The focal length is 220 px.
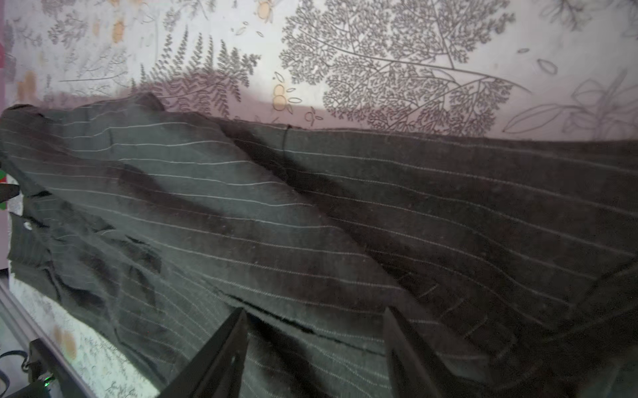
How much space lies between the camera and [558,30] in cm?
9.3

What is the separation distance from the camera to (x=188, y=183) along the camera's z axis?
0.150 meters

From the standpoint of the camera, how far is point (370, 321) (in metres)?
0.100

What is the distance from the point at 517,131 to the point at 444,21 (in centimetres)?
6.0

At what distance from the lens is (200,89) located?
0.594 feet

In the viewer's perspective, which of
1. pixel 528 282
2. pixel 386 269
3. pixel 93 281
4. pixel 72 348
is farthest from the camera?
pixel 72 348

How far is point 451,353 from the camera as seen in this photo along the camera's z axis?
9.1 cm

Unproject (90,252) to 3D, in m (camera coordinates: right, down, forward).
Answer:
(-0.246, 0.060, 0.245)

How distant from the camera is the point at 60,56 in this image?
27.9cm

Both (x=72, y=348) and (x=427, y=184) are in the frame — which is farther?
(x=72, y=348)

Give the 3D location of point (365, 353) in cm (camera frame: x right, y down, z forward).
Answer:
(2.3, 6.9, 10.3)

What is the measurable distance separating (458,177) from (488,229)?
0.079 feet

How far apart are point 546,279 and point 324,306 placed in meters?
0.087

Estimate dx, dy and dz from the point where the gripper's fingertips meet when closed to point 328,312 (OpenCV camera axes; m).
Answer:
(0.007, 0.002, 0.011)

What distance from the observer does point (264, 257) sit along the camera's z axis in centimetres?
12.0

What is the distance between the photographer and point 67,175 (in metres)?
0.187

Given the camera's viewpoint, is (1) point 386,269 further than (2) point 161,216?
No

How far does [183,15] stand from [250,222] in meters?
0.177

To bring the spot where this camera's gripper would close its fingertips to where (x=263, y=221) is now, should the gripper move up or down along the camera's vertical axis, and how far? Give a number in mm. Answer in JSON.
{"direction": "up", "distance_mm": 36}

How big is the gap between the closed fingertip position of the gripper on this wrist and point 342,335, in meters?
0.019

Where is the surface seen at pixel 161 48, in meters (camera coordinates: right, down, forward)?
(-0.136, -0.120, 0.198)

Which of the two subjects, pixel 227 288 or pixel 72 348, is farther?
pixel 72 348

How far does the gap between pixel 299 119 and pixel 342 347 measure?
122mm

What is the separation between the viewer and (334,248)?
0.111 m

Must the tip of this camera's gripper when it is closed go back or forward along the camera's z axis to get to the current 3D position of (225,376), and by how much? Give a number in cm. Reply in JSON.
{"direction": "back", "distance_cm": 1.9}

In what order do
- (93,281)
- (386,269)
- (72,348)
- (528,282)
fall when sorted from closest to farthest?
(528,282)
(386,269)
(93,281)
(72,348)

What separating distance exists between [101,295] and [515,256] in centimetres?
36.7
